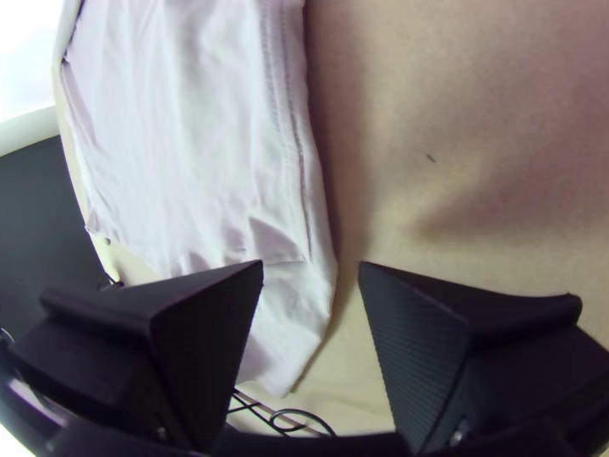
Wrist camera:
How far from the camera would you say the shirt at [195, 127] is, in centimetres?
Around 16.5 centimetres.
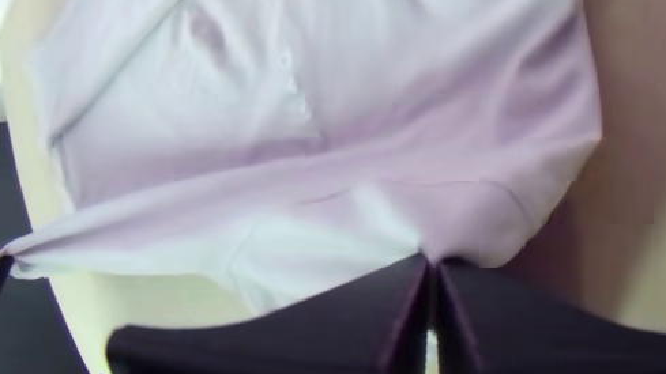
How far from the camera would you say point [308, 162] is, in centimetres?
Around 23.0 centimetres.
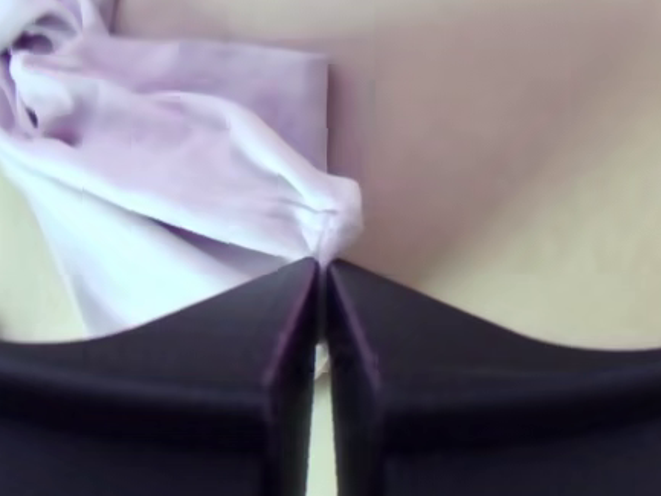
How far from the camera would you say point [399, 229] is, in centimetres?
Around 20.4 centimetres.
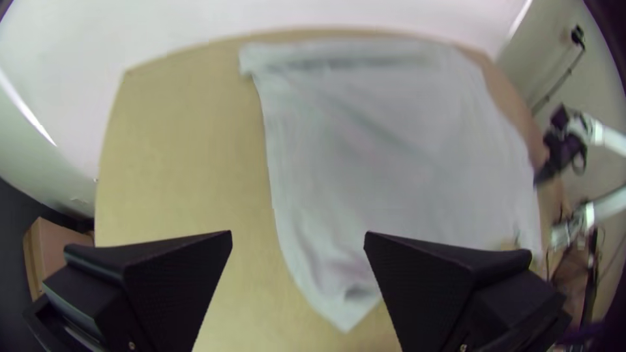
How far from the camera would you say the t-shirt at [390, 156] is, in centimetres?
Around 30.9 centimetres.
